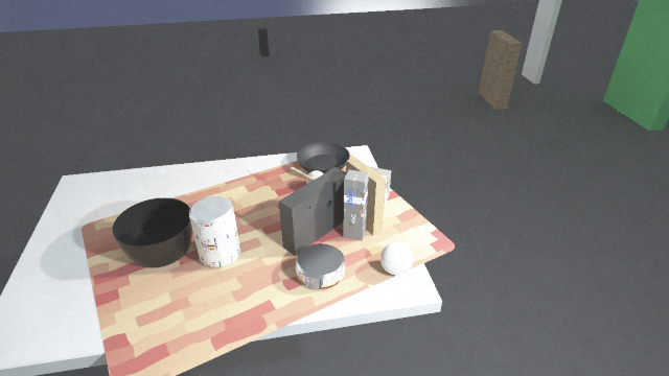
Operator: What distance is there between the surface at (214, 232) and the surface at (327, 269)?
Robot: 19.9 centimeters.
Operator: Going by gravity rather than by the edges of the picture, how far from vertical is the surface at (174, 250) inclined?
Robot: 12°.
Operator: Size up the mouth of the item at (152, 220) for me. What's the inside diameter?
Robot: 13.4 centimeters.
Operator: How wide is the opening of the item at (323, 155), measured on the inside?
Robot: 12.1 centimeters.
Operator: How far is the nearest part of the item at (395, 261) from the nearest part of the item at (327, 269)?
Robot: 6.2 centimeters.
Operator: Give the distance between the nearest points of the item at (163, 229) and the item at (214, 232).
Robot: 1.2 centimeters.
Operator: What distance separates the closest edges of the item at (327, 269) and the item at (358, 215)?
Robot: 5.9 centimeters.
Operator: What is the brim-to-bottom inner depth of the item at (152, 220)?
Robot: 5.9 centimeters.
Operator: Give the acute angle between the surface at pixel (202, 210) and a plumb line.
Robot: 90°.
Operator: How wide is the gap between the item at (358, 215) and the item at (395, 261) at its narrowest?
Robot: 6.5 centimeters.
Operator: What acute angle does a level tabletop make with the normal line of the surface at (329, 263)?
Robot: 90°.
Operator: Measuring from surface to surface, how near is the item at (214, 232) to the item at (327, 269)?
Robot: 11.2 centimeters.
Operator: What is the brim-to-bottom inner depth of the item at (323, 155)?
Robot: 2.6 centimeters.
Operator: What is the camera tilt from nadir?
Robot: 54°.
